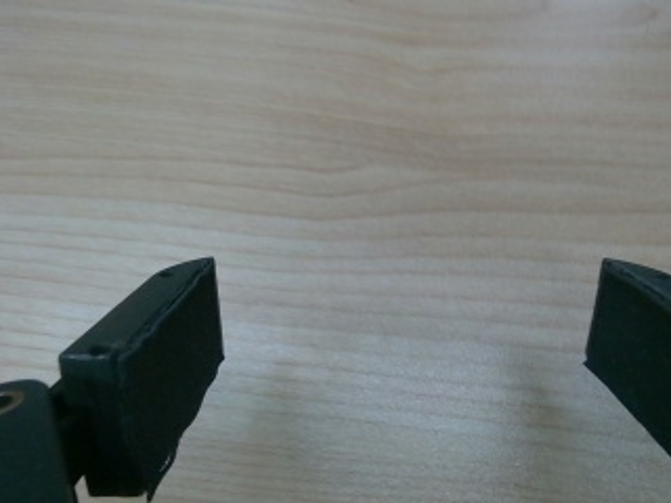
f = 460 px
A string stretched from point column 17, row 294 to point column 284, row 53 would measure 12 centimeters.
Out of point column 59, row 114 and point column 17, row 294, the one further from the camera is point column 59, row 114.
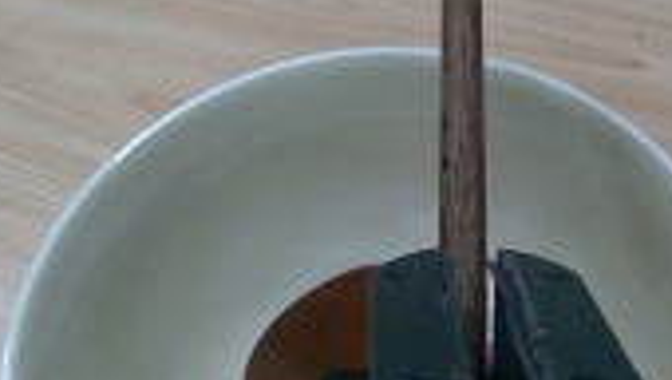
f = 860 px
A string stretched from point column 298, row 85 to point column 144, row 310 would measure 5 centimeters.
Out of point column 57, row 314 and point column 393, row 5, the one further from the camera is point column 393, row 5.
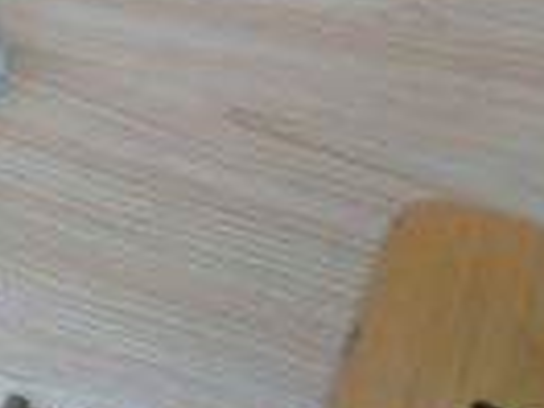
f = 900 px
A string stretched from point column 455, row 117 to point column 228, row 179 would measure 7 centimeters.
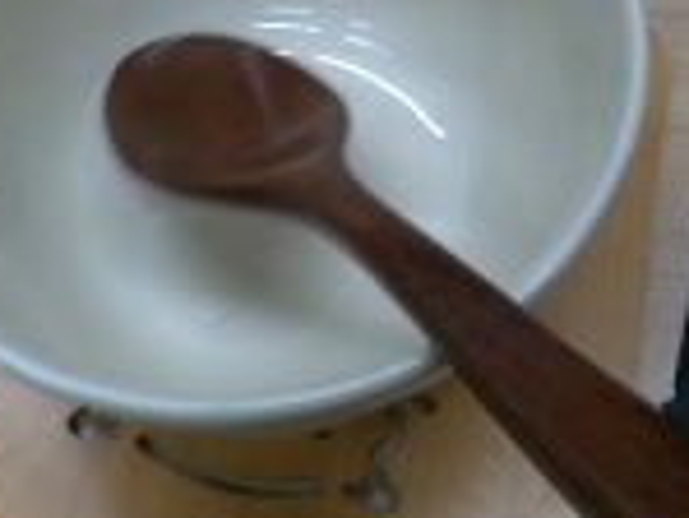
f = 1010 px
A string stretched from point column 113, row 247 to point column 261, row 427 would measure 8 centimeters.
